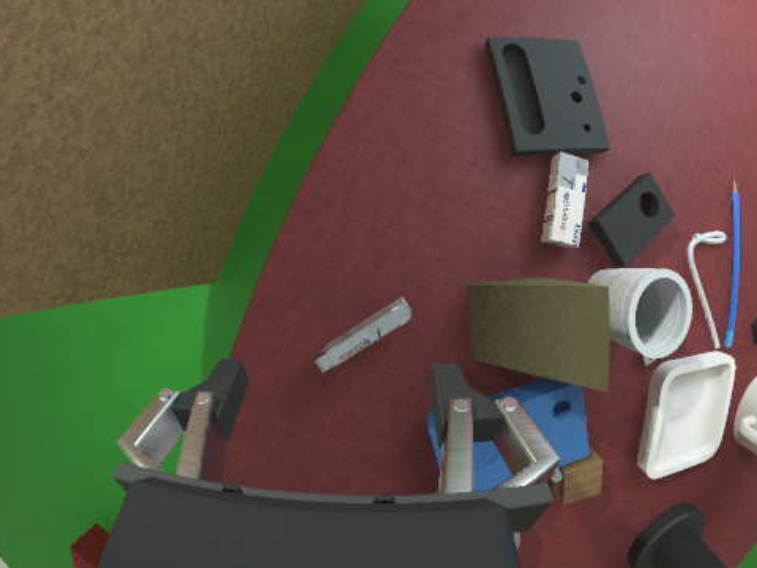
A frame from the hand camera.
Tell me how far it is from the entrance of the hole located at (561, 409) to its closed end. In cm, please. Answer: 1.2 cm
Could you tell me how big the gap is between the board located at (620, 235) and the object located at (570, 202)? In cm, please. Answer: 1.1 cm
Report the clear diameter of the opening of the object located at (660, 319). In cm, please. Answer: 3.9 cm
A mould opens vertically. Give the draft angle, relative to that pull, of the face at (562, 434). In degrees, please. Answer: 90 degrees
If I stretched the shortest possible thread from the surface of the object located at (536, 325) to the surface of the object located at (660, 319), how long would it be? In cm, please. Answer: 2.5 cm
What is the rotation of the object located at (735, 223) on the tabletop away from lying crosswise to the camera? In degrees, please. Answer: 89 degrees
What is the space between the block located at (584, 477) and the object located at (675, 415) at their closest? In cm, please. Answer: 4.9 cm
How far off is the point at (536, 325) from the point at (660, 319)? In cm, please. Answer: 8.9 cm
